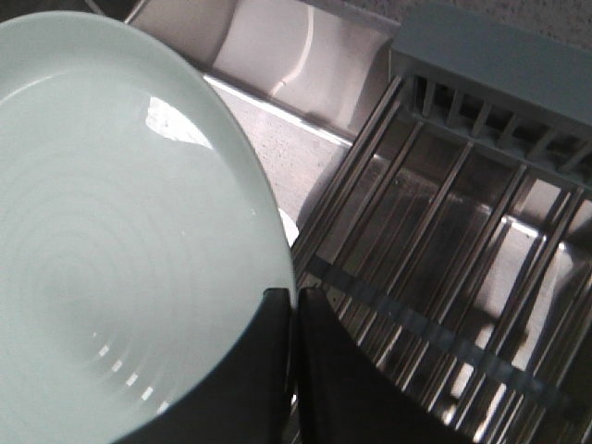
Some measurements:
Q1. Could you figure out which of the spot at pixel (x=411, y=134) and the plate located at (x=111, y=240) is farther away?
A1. The spot at pixel (x=411, y=134).

